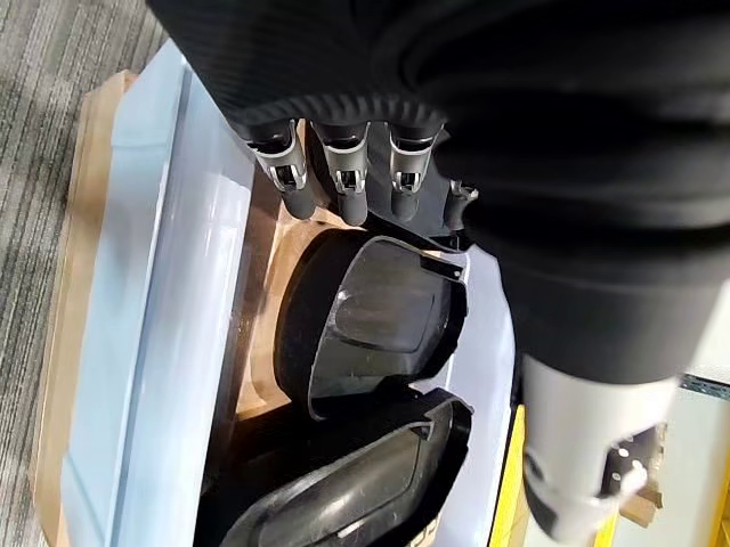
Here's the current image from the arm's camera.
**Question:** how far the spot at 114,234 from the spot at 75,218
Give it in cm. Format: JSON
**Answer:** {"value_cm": 18.2}

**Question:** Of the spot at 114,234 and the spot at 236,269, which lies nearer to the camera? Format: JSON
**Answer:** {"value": "spot at 236,269"}

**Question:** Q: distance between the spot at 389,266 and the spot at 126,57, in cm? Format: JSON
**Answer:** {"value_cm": 55.4}

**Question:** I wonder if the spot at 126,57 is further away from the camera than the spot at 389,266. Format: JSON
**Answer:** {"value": true}

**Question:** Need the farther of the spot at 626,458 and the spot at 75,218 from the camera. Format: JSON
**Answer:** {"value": "spot at 75,218"}

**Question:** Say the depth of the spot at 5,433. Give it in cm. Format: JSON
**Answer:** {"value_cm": 51.6}

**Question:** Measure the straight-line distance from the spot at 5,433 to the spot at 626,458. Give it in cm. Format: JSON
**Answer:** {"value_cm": 76.0}

